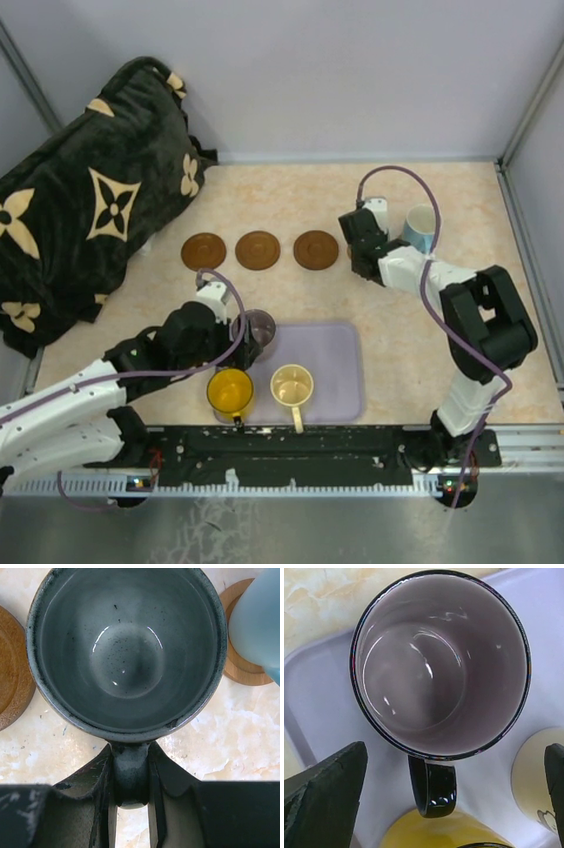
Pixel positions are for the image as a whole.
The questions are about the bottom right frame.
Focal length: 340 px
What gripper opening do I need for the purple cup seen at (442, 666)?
About 8.7 centimetres across.
